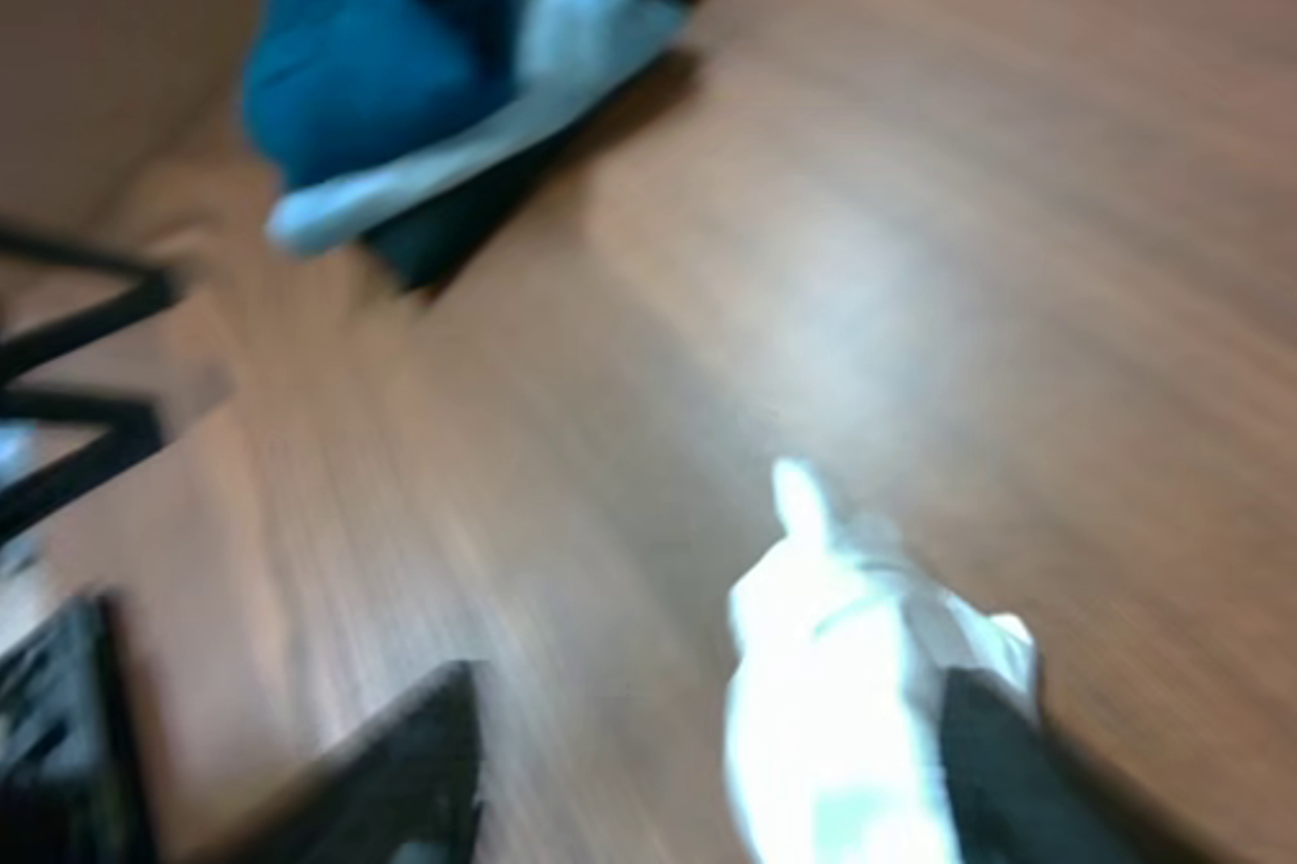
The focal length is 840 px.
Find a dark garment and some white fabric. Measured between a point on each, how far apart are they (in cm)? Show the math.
Dark garment: at (380, 73), depth ≈ 41.9 cm
White fabric: at (854, 633), depth ≈ 26.9 cm
Offset across the image ≈ 32.2 cm
Depth offset = 41.9 - 26.9 = 15.0 cm
Straight-line distance = √(offset across the image² + depth offset²) = √(32.2² + 15.0²) = 35.5 cm
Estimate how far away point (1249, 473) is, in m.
0.271
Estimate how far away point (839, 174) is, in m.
0.391
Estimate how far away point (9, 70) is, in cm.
62.0
